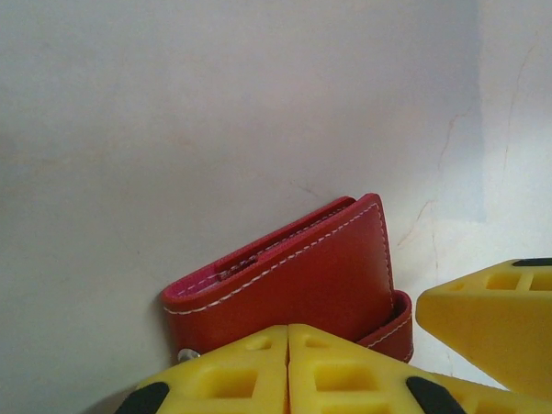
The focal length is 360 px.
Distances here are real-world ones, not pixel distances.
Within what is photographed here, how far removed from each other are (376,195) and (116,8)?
86 mm

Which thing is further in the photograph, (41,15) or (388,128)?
(388,128)

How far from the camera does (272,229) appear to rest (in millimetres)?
104

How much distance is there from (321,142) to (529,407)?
8.6 centimetres

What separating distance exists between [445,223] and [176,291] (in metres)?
0.157

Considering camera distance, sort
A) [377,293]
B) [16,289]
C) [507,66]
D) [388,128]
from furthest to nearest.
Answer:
[507,66], [388,128], [377,293], [16,289]

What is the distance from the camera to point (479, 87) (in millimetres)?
220

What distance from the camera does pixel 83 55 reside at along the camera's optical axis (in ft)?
0.227

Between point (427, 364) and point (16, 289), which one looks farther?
point (427, 364)

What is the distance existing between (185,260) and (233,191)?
21 millimetres

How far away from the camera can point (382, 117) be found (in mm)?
143

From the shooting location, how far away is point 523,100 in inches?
11.59

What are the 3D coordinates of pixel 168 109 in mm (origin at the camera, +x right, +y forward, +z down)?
(-24, 81, -22)

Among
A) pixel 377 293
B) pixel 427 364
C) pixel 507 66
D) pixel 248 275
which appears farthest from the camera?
pixel 507 66

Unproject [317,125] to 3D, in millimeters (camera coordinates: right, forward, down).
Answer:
(13, 116, -26)

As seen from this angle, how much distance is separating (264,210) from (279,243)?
0.010 m

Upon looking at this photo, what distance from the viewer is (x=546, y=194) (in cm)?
37.0

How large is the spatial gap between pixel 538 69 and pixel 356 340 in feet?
1.140

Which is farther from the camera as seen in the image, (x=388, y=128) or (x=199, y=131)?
(x=388, y=128)

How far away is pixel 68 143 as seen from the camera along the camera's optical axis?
0.222 ft

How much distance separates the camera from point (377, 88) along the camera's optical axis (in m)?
0.140

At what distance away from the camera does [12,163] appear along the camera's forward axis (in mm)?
62

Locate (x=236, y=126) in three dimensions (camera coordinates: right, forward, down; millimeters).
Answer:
(-10, 94, -21)
